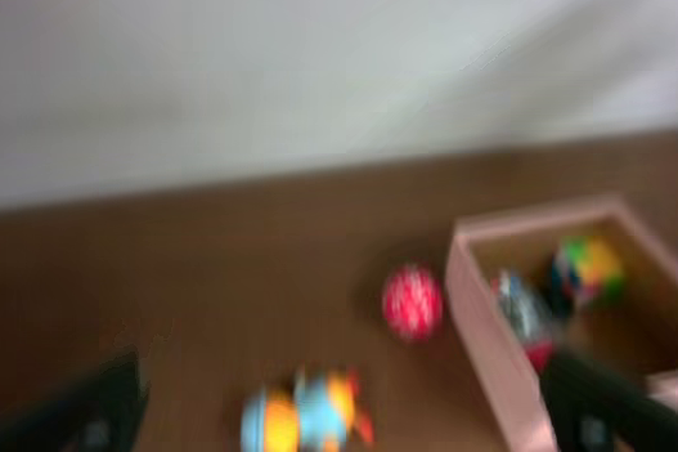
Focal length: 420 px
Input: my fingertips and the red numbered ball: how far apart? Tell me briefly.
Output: The red numbered ball is 34.2 centimetres away.
